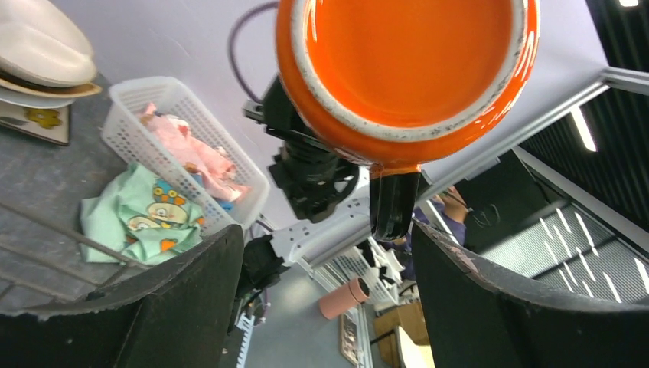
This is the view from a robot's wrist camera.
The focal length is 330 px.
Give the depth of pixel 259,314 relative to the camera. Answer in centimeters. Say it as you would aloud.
Sixty-nine centimetres
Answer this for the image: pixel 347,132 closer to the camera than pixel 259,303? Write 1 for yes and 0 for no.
1
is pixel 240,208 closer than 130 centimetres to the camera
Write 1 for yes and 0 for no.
1
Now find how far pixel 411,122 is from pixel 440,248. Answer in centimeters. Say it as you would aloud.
Four centimetres
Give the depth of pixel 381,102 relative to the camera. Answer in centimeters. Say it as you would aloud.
Eleven centimetres
